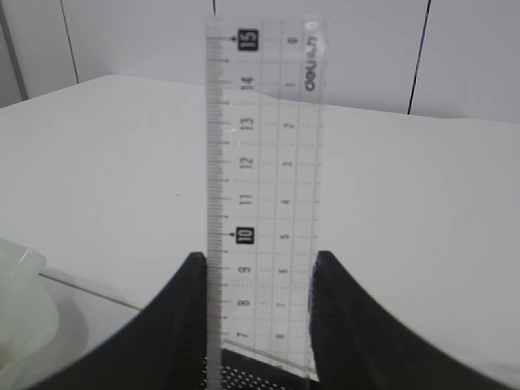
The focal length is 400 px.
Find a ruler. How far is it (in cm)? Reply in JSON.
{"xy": [266, 64], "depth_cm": 10.3}
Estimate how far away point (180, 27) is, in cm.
83.7
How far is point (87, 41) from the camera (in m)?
0.955
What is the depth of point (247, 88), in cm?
10.4
